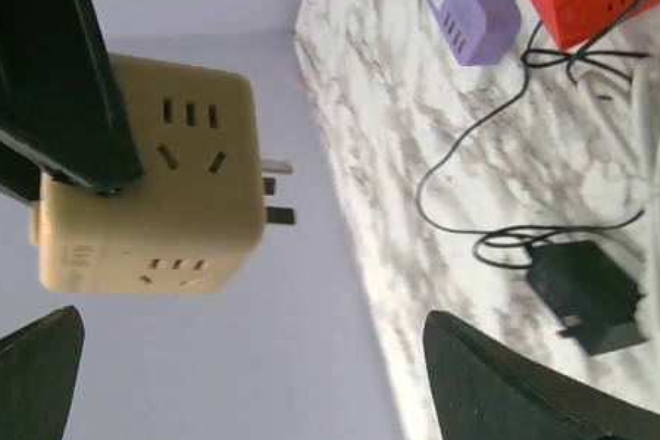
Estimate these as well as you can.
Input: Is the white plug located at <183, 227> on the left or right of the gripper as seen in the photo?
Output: Left.
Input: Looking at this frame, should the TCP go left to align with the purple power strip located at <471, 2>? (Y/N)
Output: N.
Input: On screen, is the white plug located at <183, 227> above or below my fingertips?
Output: Above.
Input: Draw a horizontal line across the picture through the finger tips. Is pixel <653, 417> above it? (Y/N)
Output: N.
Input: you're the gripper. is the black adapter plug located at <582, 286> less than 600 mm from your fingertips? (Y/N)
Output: Y.
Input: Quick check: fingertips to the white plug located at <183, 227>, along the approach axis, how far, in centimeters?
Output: About 1.9 cm.
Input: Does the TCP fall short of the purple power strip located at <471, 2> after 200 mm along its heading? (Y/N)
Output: Y.
